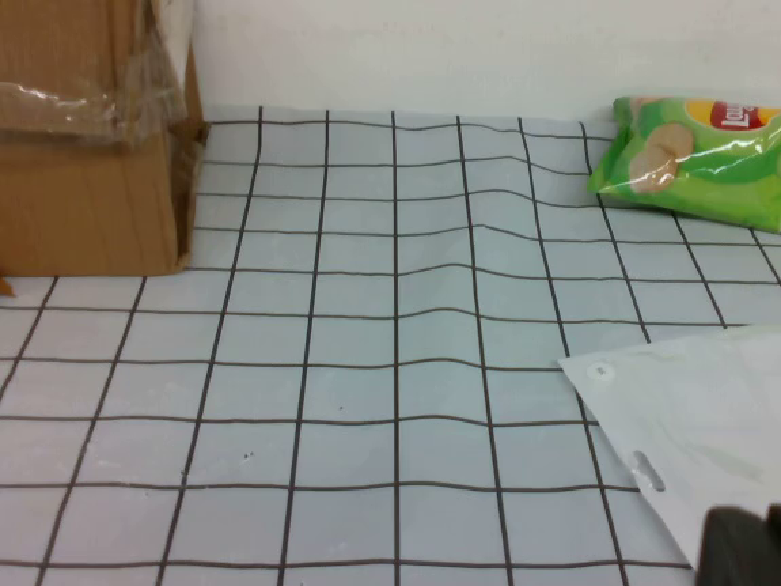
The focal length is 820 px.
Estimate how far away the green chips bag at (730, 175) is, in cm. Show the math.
Real span ≈ 7.3 cm
Opposite edges: (727, 222), (735, 104)
Span in pixels = √((735 − 727)² + (222 − 104)²) = 118 px
Depth = focal length × real span ÷ span in pixels = 820 × 7.3 ÷ 118 = 50.7 cm
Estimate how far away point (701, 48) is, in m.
0.552
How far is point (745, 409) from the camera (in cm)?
40.8
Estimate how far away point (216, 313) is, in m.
0.412
